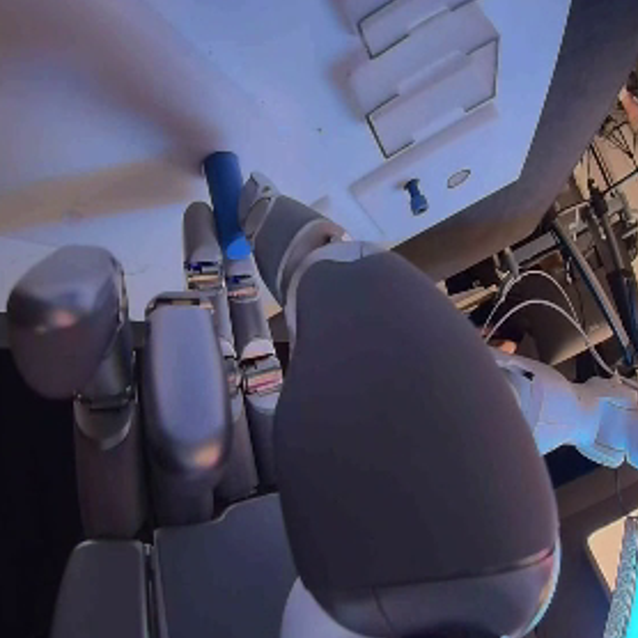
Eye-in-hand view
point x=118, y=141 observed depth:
4 in
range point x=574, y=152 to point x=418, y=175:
10 in
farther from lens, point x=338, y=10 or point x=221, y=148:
point x=221, y=148
